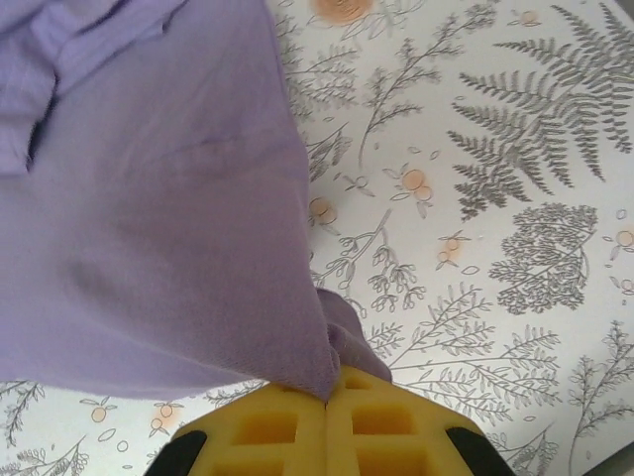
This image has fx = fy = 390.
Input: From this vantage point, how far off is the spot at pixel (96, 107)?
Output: 23.2 centimeters.
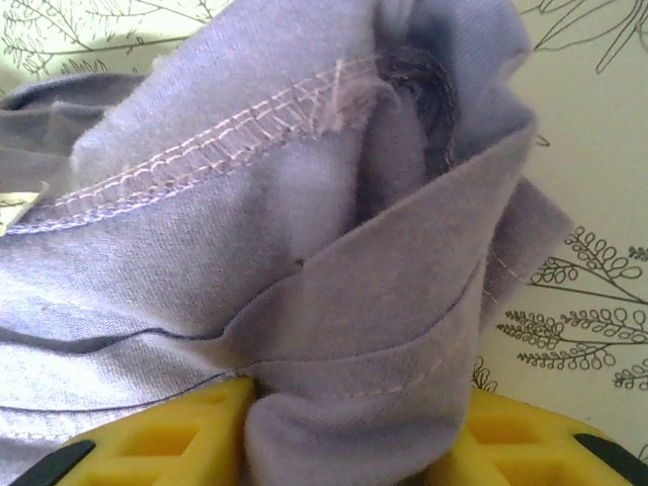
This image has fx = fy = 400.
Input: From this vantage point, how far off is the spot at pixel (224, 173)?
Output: 8.0 centimeters.
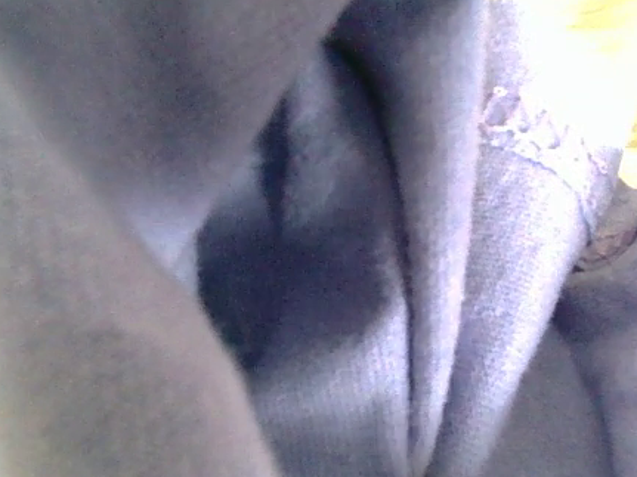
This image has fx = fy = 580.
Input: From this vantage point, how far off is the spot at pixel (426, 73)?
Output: 7.6 centimeters.
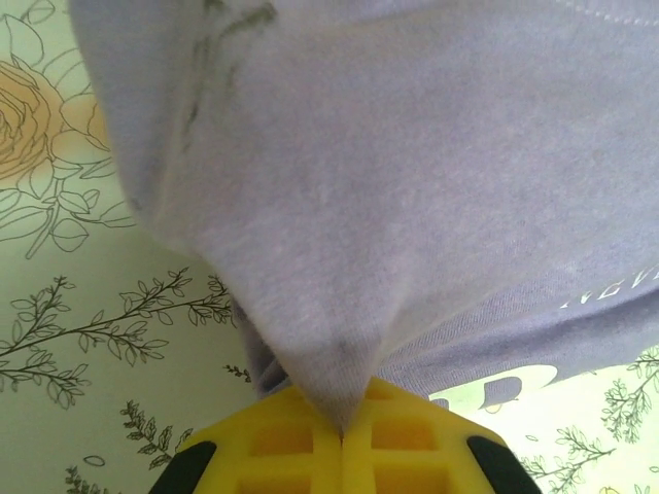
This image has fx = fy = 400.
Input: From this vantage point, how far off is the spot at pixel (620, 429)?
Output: 16.2 centimeters.
